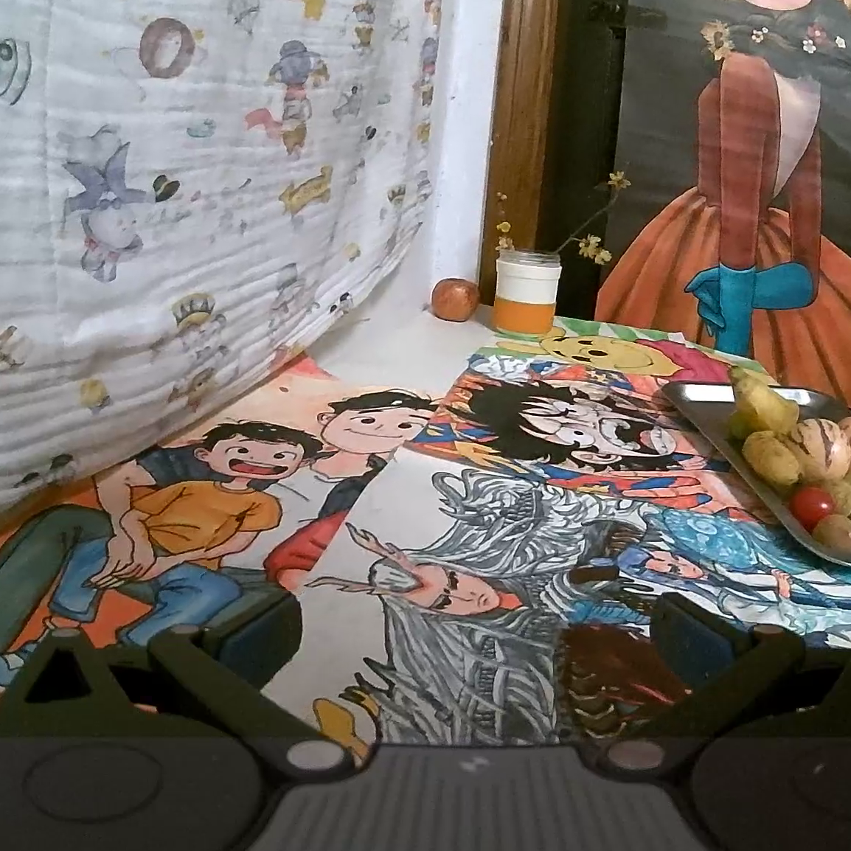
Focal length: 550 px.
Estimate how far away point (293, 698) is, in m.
0.154
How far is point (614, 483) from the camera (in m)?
0.334
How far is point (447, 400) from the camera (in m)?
0.432
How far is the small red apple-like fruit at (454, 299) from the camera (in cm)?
73.3
